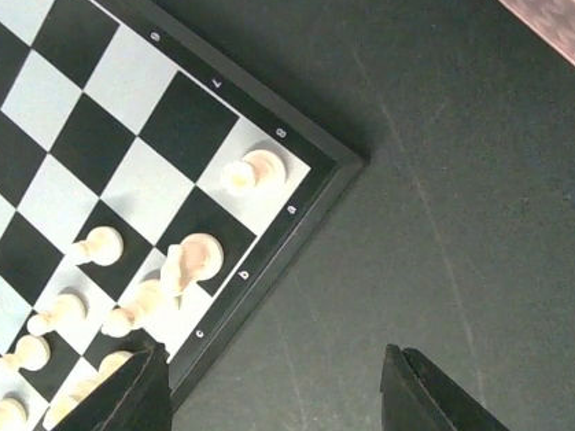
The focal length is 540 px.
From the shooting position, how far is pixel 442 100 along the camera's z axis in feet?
0.629

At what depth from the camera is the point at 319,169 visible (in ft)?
0.627

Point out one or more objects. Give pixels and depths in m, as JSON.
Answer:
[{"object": "board", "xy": [6, 121], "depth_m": 0.228}]

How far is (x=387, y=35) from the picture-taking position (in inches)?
7.63

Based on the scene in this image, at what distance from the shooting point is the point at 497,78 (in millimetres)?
186

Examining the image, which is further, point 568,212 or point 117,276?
point 117,276

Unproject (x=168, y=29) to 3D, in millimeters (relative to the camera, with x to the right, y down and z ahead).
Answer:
(-46, -71, 201)

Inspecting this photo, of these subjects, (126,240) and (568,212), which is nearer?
(568,212)

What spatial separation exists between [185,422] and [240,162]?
0.128 metres

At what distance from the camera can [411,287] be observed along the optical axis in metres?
0.204

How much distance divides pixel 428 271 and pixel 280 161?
0.068m

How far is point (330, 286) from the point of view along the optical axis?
21.2cm

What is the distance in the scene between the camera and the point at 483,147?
0.190 meters

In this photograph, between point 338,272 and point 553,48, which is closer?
point 553,48

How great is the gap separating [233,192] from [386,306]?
72 millimetres

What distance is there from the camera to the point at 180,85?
0.202m

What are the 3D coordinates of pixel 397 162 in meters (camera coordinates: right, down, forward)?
(0.040, -0.020, 0.199)

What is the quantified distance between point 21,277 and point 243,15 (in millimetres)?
151
